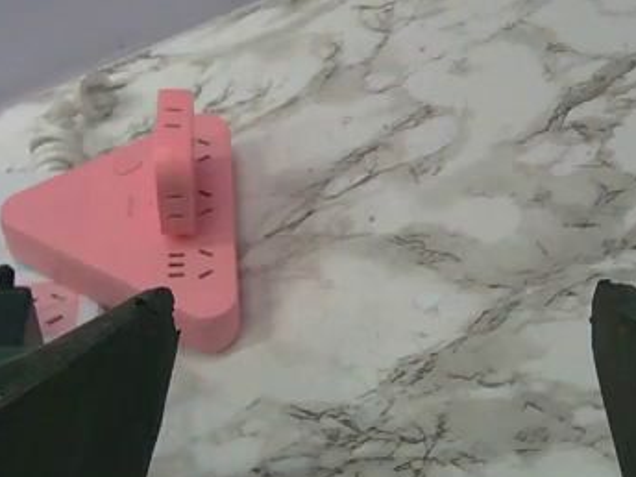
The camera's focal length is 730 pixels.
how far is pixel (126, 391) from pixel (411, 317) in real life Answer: Approx. 23.5 cm
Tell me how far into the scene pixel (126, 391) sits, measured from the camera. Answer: Approx. 13.1 cm
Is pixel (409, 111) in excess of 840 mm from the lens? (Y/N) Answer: N
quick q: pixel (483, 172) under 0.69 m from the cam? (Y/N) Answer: Y
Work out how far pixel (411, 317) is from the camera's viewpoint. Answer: Approx. 35.2 cm
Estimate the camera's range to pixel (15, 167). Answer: Approx. 54.2 cm
